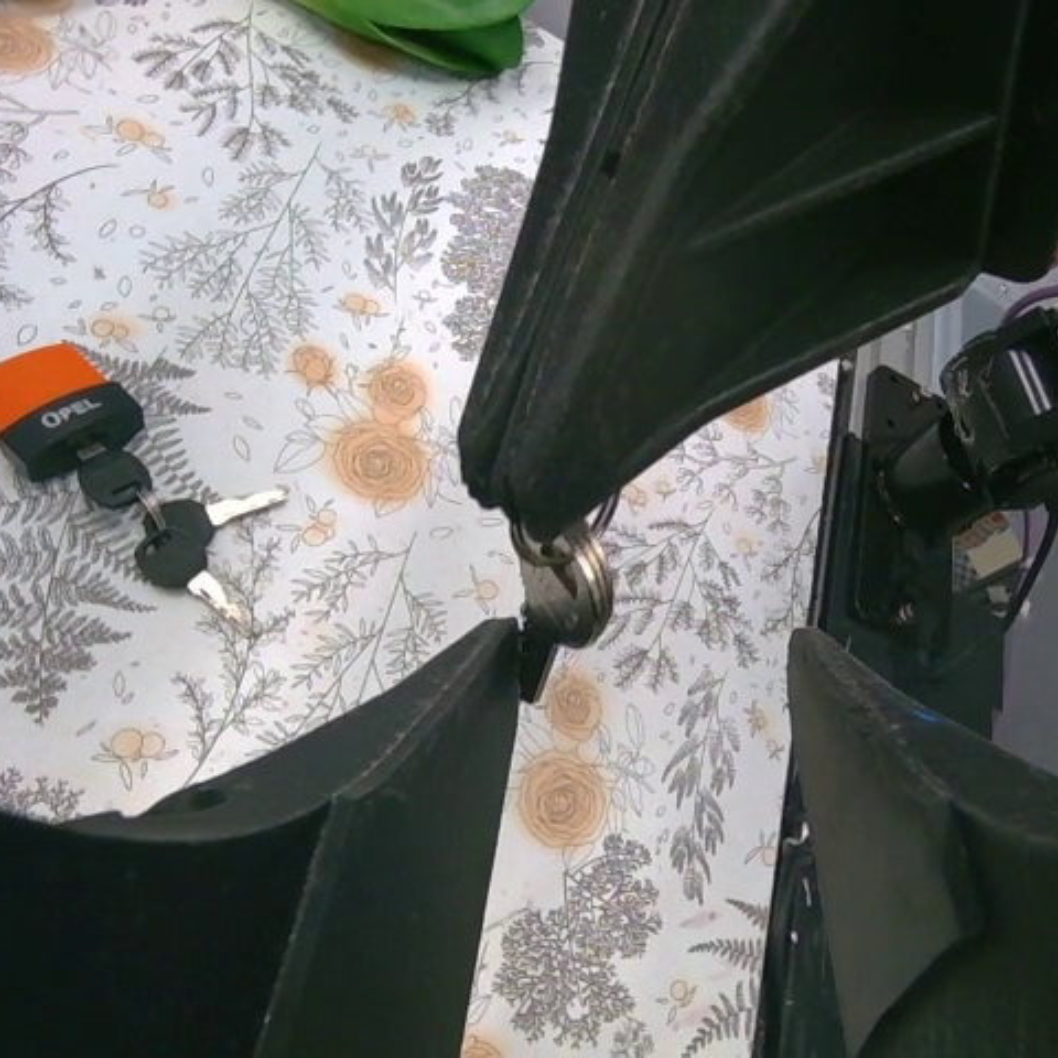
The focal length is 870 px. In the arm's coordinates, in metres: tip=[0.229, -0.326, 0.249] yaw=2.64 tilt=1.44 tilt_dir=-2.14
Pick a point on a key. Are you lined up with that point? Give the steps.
Key: pixel (558, 596)
Spot straight below the gripper: (387, 862)
Gap right in the picture ≈ -0.024 m, ignoring height (the point only appears right of the landing spot because of the viewpoint)
Gap up in the picture ≈ -0.005 m, ignoring height (the point only appears above the landing spot because of the viewpoint)
Picture right, in the arm's axes = (cos(yaw), sin(yaw)) = (cos(2.64), sin(2.64)) = (-0.877, 0.481)
Picture up, in the arm's axes = (-sin(yaw), cos(yaw)) = (-0.481, -0.877)
Move = gap right × picture right + gap up × picture up = -0.024 × (-0.877, 0.481) + (-0.005) × (-0.481, -0.877) = (0.023, -0.007) m
Target = tip + move = (0.229, -0.326) + (0.023, -0.007) = (0.252, -0.333) m
Distance to move = √(0.023² + (-0.007)²) = 0.024 m
Lined up (within 0.02 m)? 0.024 ≥ 0.02, so no
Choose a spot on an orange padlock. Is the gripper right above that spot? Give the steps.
Orange padlock: pixel (49, 408)
Spot straight below the gripper: (387, 862)
Gap right in the picture ≈ -0.154 m
Gap up in the picture ≈ 0.139 m
Picture right, in the arm's axes = (cos(yaw), sin(yaw)) = (cos(2.64), sin(2.64)) = (-0.877, 0.481)
Picture up, in the arm's axes = (-sin(yaw), cos(yaw)) = (-0.481, -0.877)
Move = gap right × picture right + gap up × picture up = -0.154 × (-0.877, 0.481) + 0.139 × (-0.481, -0.877) = (0.068, -0.196) m
Target = tip + move = (0.229, -0.326) + (0.068, -0.196) = (0.297, -0.522) m
Distance to move = √(0.068² + (-0.196)²) = 0.207 m
Lined up (within 0.02 m)? 0.207 ≥ 0.02, so no
